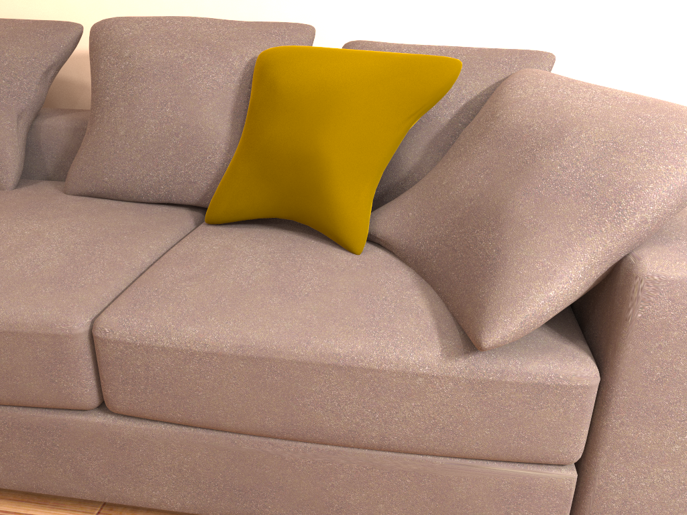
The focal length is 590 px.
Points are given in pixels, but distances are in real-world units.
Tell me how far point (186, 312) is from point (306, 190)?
0.46 metres

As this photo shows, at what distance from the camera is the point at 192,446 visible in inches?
51.1

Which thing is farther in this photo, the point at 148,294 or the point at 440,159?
the point at 440,159

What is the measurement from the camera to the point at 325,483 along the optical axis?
129 centimetres

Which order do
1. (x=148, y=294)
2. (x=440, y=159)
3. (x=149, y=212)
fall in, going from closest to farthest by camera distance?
(x=148, y=294) < (x=440, y=159) < (x=149, y=212)

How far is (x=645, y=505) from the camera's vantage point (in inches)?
46.9

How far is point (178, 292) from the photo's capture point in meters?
1.32

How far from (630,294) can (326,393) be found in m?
0.59

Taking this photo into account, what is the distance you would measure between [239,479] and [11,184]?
1350 mm

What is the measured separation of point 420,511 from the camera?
4.19 ft

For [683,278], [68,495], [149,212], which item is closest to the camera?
[683,278]

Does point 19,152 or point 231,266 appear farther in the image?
point 19,152

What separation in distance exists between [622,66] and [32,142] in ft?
7.18

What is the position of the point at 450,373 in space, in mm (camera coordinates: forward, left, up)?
(1128, -203, -219)

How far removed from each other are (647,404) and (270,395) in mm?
719

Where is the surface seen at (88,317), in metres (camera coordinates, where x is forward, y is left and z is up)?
(1.25, 0.54, -0.13)

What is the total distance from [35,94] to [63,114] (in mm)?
151

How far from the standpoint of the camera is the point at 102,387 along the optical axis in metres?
1.28

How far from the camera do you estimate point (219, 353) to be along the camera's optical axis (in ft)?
3.89

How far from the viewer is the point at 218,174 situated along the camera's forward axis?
5.87ft

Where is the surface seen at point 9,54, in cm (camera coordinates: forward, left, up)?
(206, 115, 70)

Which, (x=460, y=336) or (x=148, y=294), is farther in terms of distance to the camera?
(x=148, y=294)

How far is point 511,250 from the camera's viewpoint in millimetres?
1124
